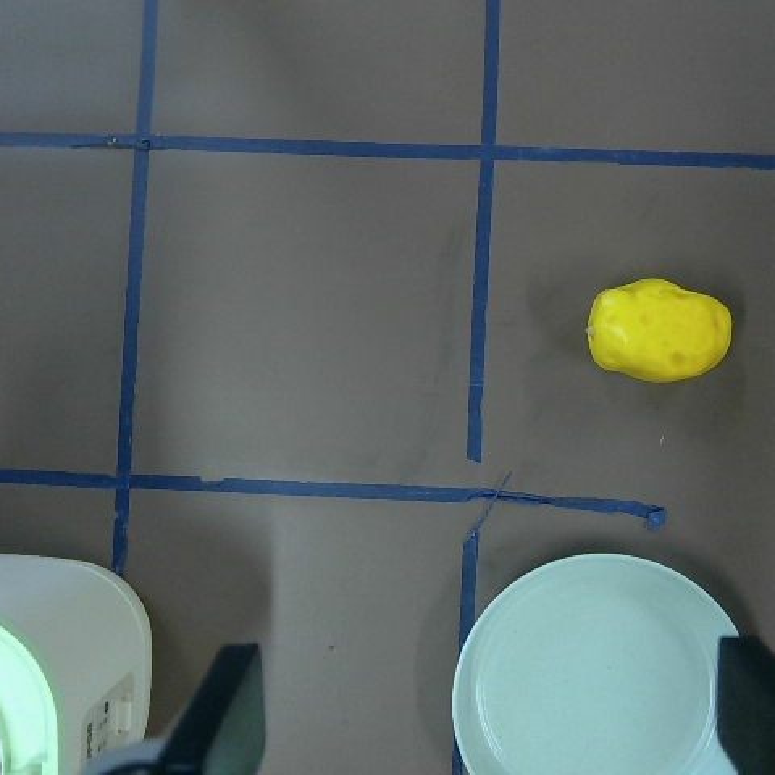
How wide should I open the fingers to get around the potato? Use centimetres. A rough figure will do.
9 cm
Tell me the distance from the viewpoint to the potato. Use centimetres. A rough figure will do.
46 cm
